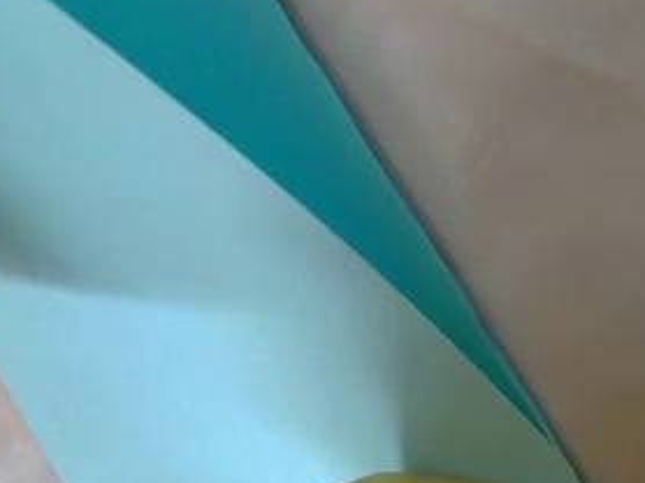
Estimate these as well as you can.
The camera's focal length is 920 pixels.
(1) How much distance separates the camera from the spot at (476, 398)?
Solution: 3.1 in.
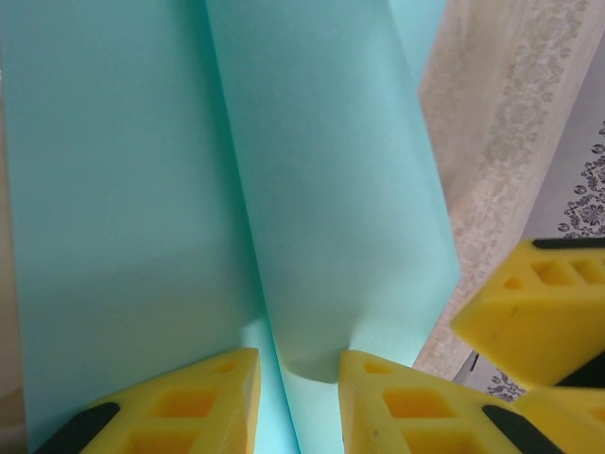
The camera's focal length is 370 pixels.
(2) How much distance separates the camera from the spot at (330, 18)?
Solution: 2.6 in.
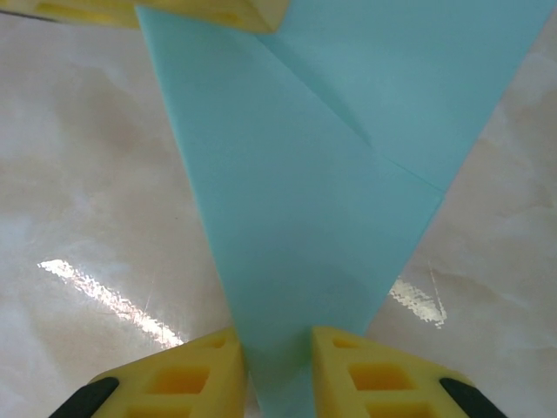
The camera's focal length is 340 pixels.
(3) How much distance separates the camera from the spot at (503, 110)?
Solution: 3.7 in.
